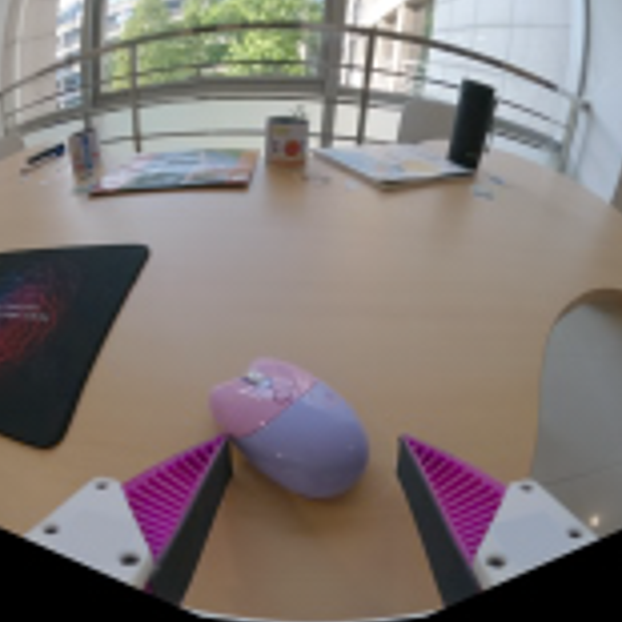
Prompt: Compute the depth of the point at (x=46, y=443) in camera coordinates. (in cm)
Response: 17.4cm.

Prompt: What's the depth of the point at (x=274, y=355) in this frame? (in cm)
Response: 25.8cm.

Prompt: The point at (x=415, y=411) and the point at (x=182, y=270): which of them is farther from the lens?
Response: The point at (x=182, y=270).

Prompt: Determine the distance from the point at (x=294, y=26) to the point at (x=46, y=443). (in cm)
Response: 193.5cm.

